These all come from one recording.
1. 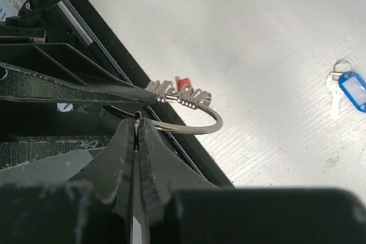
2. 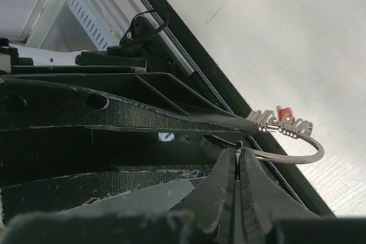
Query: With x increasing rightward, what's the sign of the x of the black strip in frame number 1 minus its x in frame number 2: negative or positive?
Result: negative
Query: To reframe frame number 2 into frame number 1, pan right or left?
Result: right
